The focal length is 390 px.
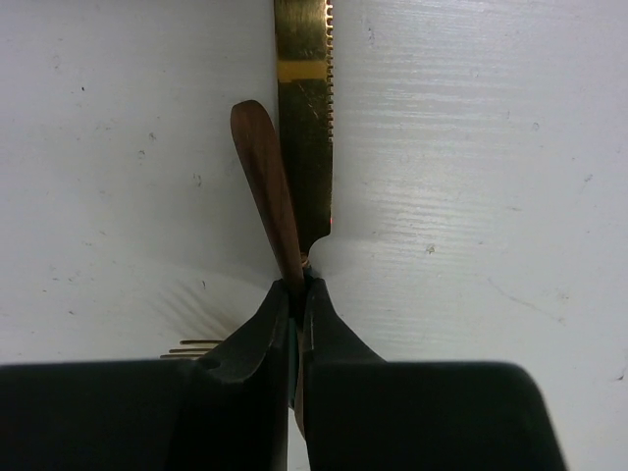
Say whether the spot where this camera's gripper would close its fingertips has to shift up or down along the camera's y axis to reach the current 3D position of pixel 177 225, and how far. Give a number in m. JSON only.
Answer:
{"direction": "up", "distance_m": 0.024}

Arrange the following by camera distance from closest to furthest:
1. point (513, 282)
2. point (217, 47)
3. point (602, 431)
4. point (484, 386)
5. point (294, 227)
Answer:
point (484, 386)
point (217, 47)
point (294, 227)
point (513, 282)
point (602, 431)

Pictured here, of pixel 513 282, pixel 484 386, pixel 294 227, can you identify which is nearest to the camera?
pixel 484 386

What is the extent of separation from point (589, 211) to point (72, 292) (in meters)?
0.198

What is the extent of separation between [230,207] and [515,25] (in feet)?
0.332

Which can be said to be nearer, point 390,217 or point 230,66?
point 230,66

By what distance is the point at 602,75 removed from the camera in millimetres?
111

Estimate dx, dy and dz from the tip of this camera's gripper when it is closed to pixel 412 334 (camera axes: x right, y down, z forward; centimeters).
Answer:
(4.7, 2.2, 1.7)

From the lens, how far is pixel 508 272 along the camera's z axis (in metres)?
0.148

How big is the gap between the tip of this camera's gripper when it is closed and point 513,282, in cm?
8.2

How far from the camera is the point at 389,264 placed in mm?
146

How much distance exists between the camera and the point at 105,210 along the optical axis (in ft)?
0.443

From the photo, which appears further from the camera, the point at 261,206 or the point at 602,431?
the point at 602,431

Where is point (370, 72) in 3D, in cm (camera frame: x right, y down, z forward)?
(1.6, -4.8, 11.1)

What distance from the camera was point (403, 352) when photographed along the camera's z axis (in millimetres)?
172

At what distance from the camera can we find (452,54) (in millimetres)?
108

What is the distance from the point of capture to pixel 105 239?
14.2 centimetres

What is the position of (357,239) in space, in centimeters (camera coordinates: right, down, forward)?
(1.5, 0.1, 14.1)

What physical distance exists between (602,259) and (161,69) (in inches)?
6.55

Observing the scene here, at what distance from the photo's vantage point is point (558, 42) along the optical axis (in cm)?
10.7

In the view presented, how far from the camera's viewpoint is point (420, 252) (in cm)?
14.3

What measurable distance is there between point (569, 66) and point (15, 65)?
6.26 inches

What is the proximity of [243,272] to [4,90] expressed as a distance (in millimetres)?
93

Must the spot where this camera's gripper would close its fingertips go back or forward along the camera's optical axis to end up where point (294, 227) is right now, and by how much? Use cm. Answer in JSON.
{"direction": "back", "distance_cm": 2.1}

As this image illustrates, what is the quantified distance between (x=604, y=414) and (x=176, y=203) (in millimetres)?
229

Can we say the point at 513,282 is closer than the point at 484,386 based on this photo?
No

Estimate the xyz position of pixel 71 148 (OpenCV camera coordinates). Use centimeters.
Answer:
(-7.9, -2.9, 12.3)
